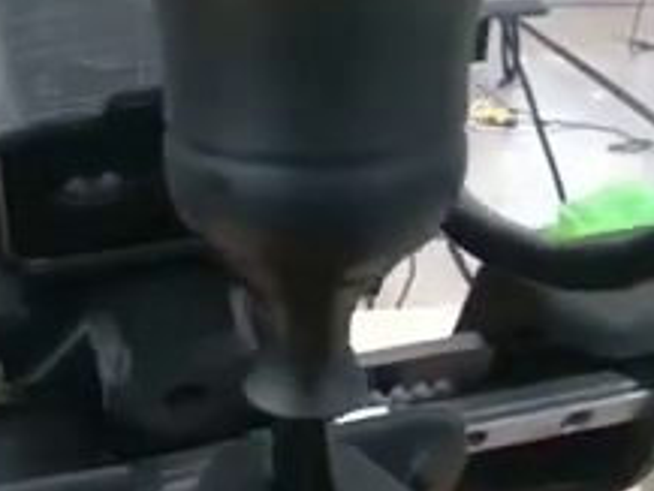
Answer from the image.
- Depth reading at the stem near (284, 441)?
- 9.3 centimetres
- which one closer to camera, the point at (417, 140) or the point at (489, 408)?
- the point at (417, 140)
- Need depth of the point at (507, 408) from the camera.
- 16.2 centimetres
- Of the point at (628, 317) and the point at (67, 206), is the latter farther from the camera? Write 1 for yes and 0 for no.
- 0
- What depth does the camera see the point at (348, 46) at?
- 7.8 centimetres
